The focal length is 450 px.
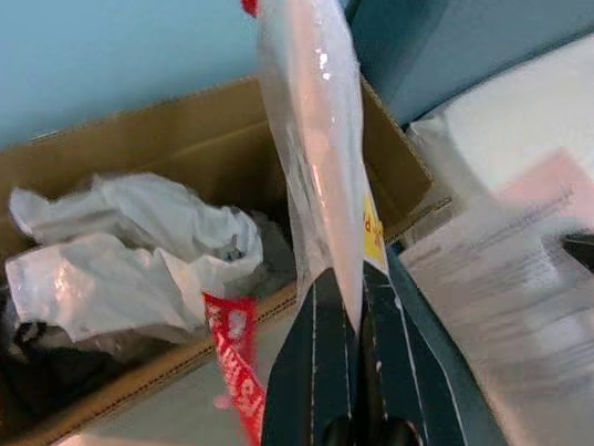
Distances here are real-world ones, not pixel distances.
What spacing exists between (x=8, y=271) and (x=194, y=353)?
0.150m

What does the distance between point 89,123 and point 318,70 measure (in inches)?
13.37

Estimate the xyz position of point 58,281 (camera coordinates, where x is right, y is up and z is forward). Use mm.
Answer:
(-178, -44, 341)

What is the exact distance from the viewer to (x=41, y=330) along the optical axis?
0.354 m

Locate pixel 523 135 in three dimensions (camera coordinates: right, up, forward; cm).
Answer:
(30.1, 11.6, 58.7)

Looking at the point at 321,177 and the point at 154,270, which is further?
the point at 154,270

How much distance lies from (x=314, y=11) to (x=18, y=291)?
0.331 meters

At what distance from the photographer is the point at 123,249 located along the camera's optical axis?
0.384m

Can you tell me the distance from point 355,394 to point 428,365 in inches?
0.49

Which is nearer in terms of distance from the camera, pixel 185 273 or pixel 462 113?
pixel 185 273

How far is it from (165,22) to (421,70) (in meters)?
0.262

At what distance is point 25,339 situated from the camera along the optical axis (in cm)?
36.7

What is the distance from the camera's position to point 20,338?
0.369m

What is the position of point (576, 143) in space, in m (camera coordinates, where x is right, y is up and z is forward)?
(0.385, 0.110, 0.605)

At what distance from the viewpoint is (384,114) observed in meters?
0.453

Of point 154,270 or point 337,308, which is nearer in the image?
point 337,308

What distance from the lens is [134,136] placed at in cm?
41.4

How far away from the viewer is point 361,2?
0.470 meters

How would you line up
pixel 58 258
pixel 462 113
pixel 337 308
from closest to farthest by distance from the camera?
pixel 337 308 < pixel 58 258 < pixel 462 113

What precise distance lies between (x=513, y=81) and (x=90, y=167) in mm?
565

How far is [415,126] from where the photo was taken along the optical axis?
0.577 meters

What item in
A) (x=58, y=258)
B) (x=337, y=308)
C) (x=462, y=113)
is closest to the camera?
(x=337, y=308)

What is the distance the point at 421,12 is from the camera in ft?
1.354
